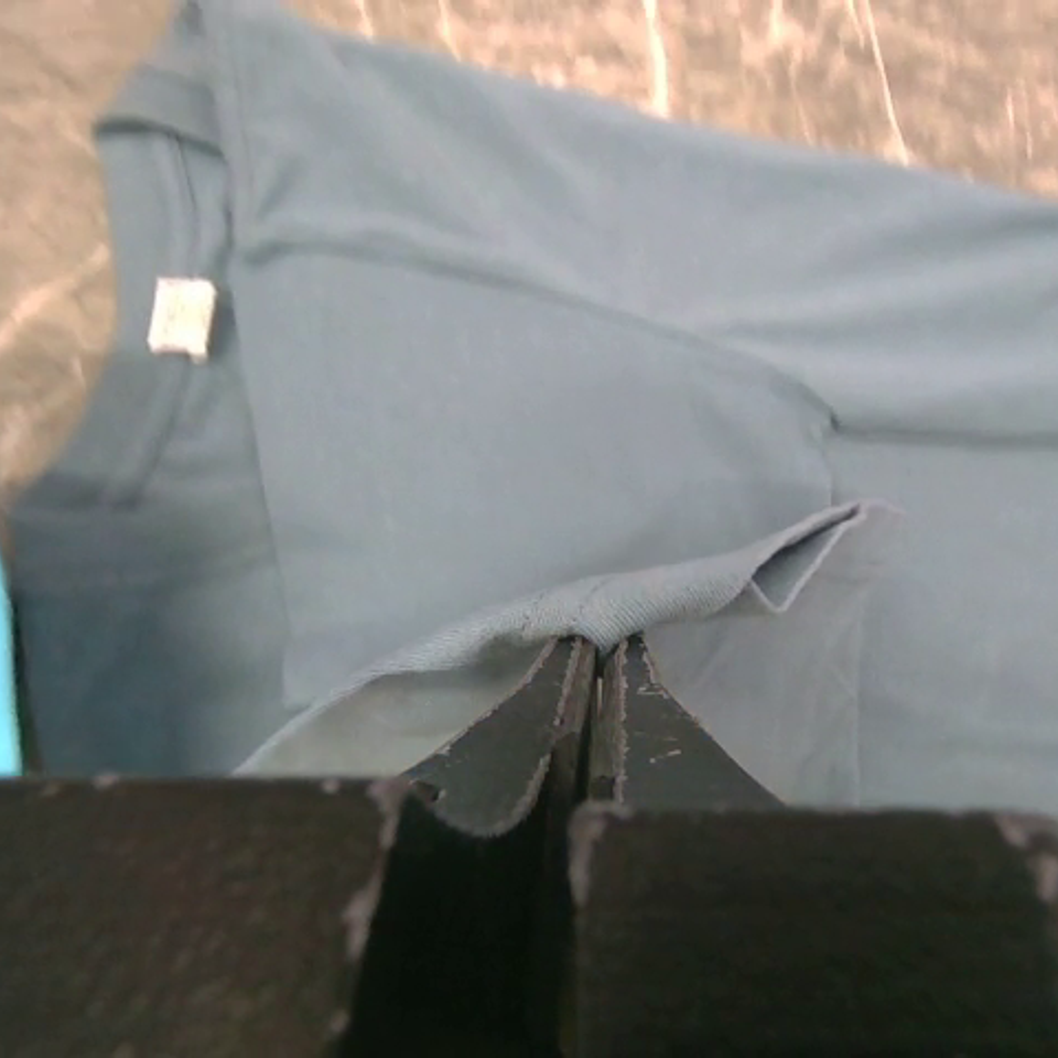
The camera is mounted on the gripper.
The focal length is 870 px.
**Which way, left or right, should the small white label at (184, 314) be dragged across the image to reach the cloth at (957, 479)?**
right

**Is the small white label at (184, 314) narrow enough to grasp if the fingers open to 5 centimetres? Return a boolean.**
true

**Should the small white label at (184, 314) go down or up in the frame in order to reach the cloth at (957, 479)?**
down

